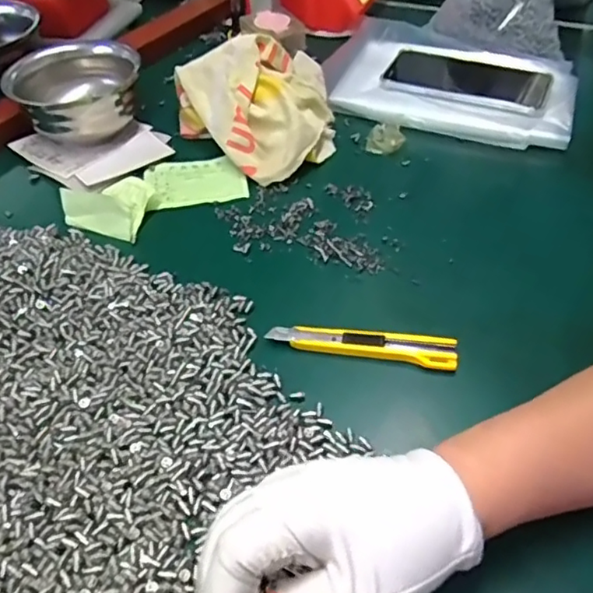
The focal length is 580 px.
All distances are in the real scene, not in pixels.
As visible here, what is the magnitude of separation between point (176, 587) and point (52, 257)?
0.906 ft

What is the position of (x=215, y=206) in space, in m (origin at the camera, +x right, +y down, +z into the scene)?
(-0.072, -0.080, 0.519)

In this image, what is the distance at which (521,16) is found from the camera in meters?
0.61

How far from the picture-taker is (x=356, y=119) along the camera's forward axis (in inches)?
23.31

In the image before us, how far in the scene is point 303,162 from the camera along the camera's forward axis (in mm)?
530

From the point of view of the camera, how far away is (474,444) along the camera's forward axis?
278mm

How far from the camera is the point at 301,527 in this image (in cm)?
23.0

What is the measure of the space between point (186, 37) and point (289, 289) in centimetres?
43.5

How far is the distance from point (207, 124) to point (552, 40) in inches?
15.88

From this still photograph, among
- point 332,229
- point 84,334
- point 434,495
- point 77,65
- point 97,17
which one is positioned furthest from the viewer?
point 97,17

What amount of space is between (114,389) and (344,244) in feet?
0.69

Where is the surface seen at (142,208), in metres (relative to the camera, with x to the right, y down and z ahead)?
(-0.131, -0.075, 0.500)

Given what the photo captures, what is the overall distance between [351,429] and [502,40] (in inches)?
18.95

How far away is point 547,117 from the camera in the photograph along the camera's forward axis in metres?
0.56

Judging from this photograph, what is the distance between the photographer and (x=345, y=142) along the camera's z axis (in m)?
0.57

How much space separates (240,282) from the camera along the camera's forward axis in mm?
454

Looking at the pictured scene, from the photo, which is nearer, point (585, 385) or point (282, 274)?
point (585, 385)

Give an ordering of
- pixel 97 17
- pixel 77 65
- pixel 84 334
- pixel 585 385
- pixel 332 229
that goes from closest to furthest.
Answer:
pixel 585 385
pixel 84 334
pixel 332 229
pixel 77 65
pixel 97 17

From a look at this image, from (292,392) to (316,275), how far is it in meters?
0.11

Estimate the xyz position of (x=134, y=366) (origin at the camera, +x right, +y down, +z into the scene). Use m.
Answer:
(-0.111, 0.047, 0.403)

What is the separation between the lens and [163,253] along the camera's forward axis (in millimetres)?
478

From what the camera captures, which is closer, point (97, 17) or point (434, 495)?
point (434, 495)

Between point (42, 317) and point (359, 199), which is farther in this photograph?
point (359, 199)
